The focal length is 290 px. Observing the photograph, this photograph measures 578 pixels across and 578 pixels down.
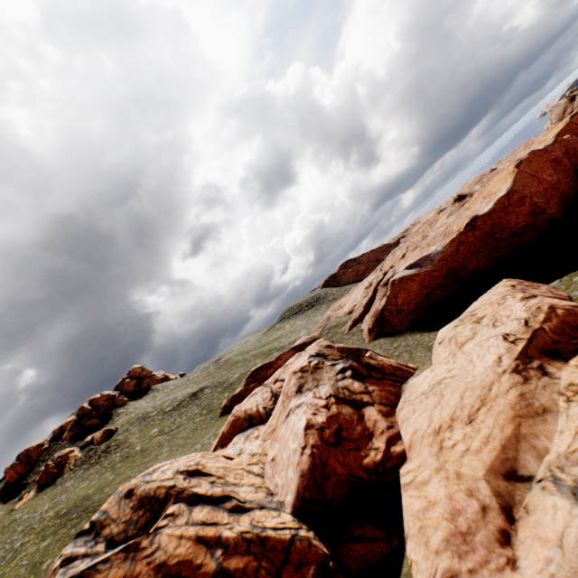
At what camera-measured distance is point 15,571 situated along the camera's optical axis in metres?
25.9

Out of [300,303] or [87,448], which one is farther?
[300,303]

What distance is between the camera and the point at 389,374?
21594 millimetres

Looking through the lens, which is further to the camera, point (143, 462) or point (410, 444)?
point (143, 462)

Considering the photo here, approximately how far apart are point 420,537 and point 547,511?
446cm

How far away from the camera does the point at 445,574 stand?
966 cm

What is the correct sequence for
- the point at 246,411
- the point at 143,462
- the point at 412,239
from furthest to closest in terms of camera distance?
the point at 412,239 > the point at 143,462 > the point at 246,411

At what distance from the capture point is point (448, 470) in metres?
12.1

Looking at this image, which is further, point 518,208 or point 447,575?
point 518,208

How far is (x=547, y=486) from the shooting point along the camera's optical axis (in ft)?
31.9

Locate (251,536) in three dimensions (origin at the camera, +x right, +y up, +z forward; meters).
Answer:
(-1.67, -11.04, 12.88)

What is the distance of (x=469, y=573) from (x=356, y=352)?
16413 mm

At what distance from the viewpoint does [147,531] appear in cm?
1427

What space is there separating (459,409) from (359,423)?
5.45m

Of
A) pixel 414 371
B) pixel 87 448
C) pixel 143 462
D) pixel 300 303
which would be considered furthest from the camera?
pixel 300 303

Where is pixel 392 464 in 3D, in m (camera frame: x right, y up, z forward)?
(5.31, -9.02, 14.84)

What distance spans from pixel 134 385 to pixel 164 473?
5755 centimetres

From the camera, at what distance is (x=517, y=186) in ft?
103

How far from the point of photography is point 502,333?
1639 cm

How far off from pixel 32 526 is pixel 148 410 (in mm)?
20602

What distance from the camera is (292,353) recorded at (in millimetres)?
42469

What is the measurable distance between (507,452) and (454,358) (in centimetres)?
754

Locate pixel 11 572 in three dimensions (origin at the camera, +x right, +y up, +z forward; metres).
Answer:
(-25.10, -25.59, 26.12)
